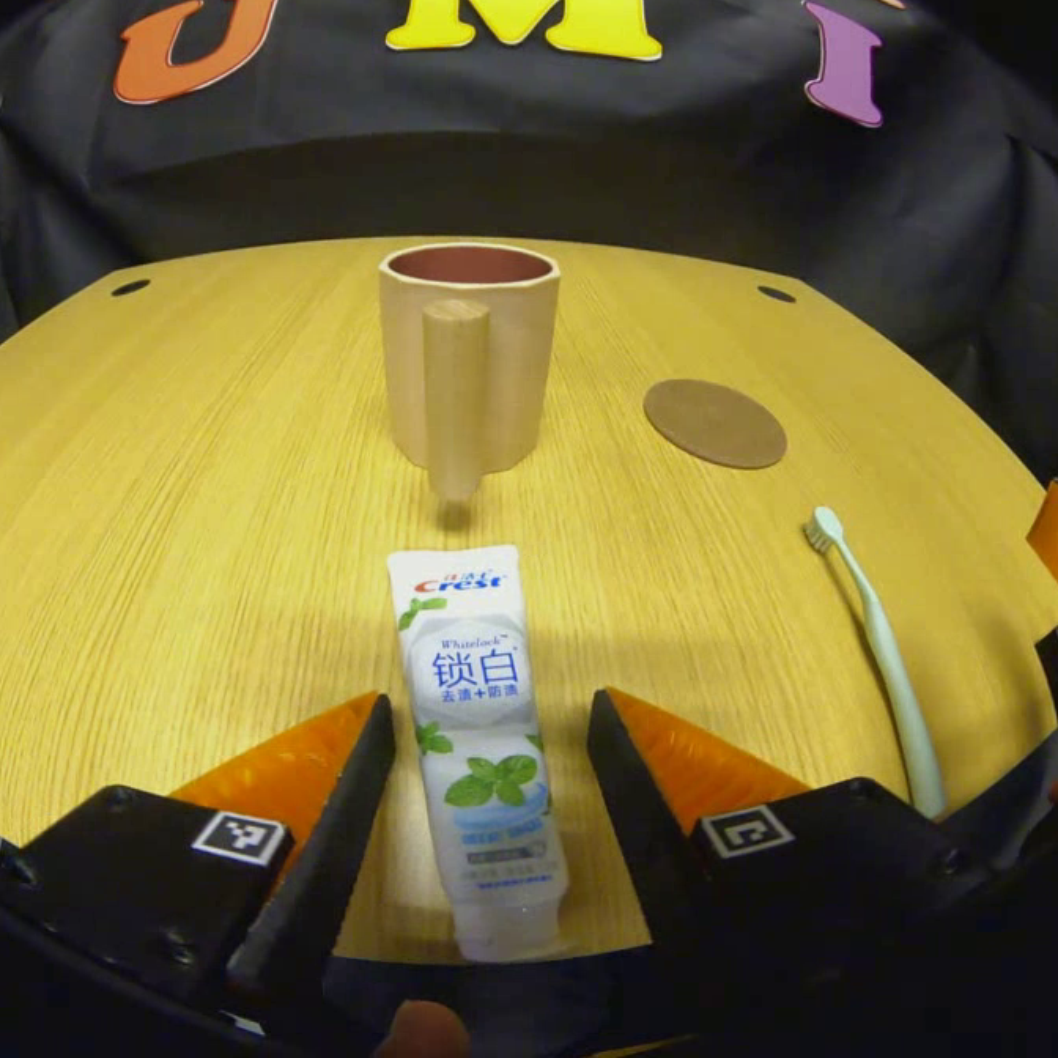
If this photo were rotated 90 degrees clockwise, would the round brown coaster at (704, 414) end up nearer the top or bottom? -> Bottom.
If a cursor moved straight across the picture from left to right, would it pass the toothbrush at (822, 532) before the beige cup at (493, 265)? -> No.
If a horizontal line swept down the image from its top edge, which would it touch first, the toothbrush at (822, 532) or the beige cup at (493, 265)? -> The beige cup.
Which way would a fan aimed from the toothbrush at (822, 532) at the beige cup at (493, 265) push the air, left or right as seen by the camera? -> Left.
